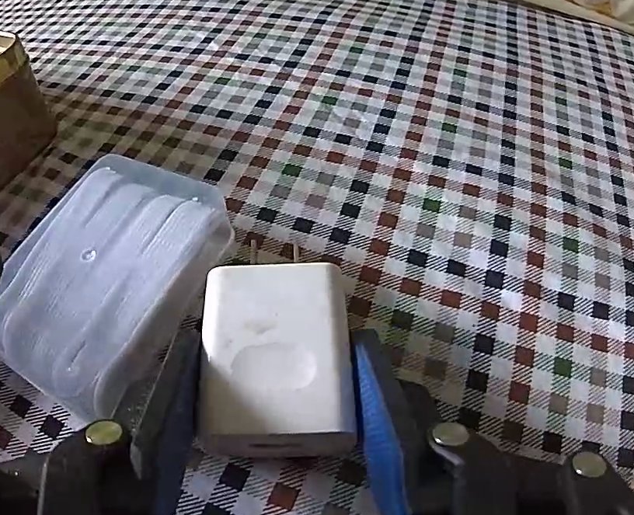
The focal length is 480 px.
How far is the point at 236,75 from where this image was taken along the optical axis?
0.733 ft

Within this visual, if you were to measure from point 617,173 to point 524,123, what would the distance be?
0.166 ft

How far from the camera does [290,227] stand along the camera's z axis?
16.7 cm

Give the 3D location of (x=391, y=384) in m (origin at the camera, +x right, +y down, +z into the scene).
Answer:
(0.015, 0.026, 0.095)

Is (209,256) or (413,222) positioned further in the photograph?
(413,222)

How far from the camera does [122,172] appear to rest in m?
0.148

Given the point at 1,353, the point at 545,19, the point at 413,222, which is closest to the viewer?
the point at 1,353

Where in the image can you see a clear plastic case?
[113, 275]

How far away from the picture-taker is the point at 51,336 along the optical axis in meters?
0.117

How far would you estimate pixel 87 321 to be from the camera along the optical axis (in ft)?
0.394

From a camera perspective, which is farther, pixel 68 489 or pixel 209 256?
pixel 209 256

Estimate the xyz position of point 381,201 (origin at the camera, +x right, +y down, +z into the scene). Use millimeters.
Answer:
(24, -20, 173)

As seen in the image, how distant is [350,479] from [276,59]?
0.658ft

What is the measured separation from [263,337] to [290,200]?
7.4cm

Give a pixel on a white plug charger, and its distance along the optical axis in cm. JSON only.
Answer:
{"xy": [273, 358], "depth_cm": 10.7}

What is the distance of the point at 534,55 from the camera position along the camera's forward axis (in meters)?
0.238

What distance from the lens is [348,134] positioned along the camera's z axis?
0.196 meters

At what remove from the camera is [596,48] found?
0.246 m
